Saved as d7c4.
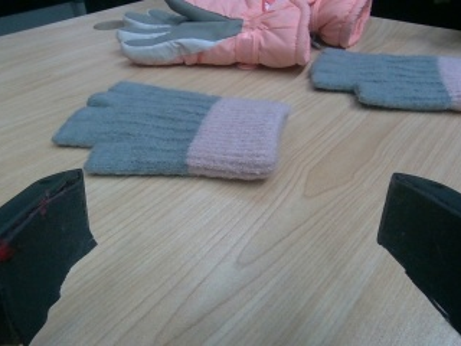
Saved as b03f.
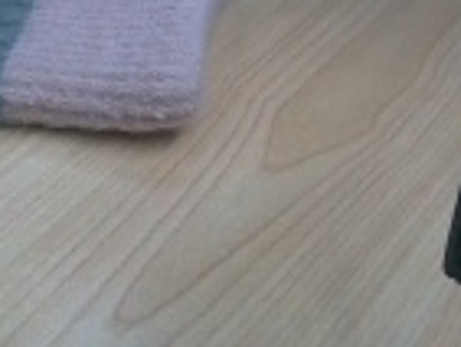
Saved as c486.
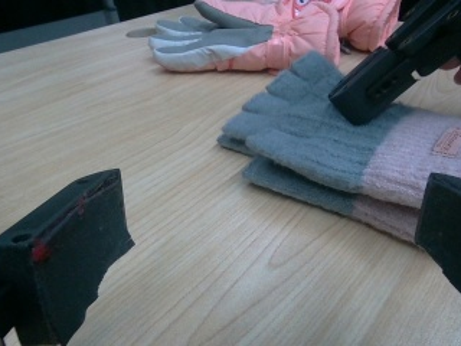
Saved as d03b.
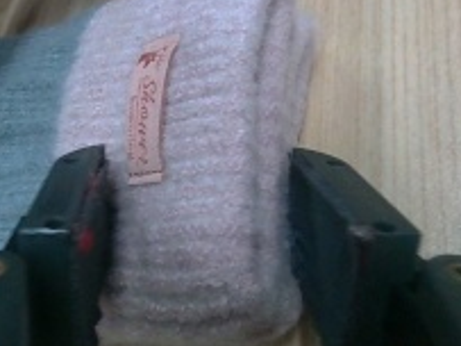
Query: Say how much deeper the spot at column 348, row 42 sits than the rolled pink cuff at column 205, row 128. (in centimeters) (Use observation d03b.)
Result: roughly 3.6 cm
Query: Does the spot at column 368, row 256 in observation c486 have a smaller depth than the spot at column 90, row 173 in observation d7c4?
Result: yes
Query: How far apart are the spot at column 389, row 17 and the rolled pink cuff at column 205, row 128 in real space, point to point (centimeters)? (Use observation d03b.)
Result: roughly 6.3 cm
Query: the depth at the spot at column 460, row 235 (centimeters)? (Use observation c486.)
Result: roughly 7.1 cm
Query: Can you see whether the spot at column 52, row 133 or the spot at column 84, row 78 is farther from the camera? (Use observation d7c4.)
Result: the spot at column 84, row 78
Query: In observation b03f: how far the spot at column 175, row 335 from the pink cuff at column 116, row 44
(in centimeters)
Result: roughly 8.3 cm
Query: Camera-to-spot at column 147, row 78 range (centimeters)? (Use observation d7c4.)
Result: roughly 29.9 cm
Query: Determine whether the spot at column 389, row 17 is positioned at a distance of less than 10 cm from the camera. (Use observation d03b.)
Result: no
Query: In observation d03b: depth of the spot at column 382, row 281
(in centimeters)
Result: roughly 7.2 cm
